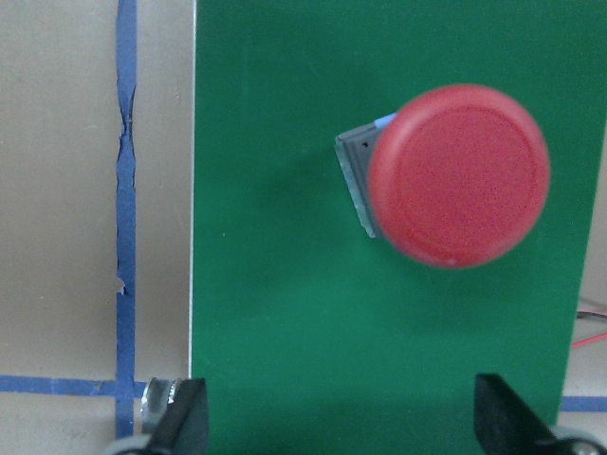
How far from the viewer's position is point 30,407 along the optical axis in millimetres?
247

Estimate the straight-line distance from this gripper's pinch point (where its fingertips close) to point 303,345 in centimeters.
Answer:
2.0

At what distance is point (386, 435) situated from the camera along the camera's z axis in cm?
17.8

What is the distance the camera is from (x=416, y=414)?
0.581ft

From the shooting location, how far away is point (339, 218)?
0.532 ft

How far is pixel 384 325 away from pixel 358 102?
0.084 meters

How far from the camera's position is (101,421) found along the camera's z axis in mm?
250

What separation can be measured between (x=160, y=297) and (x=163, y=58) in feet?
0.409

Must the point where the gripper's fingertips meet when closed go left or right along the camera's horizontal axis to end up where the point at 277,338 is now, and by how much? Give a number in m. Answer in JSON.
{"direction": "left", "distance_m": 0.022}

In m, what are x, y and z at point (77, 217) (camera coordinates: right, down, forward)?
(-0.120, -0.005, 0.231)

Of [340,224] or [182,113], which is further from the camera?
[182,113]

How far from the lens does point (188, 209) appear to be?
233 mm

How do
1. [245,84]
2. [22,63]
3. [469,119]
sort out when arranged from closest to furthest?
[469,119], [245,84], [22,63]

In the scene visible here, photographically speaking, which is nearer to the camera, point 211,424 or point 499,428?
point 499,428

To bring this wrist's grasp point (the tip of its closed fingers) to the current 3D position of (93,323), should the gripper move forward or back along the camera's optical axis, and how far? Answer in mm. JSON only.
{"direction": "forward", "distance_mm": 81}

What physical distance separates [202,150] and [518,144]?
0.101 m

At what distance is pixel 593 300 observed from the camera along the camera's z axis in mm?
250

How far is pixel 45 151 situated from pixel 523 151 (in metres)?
0.220

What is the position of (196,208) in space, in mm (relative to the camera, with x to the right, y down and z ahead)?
(-39, -7, 159)

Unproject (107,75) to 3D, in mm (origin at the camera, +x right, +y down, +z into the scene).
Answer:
(-99, -76, 221)

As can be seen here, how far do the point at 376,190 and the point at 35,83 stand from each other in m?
0.193

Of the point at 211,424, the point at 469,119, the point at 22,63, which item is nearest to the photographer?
the point at 469,119

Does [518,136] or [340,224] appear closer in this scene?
[518,136]

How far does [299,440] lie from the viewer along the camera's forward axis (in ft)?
0.579

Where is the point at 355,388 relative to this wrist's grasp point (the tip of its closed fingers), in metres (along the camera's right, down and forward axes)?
(0.008, 0.006, 0.014)

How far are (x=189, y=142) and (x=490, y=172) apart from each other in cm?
15.7

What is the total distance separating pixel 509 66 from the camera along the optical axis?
15.6 cm
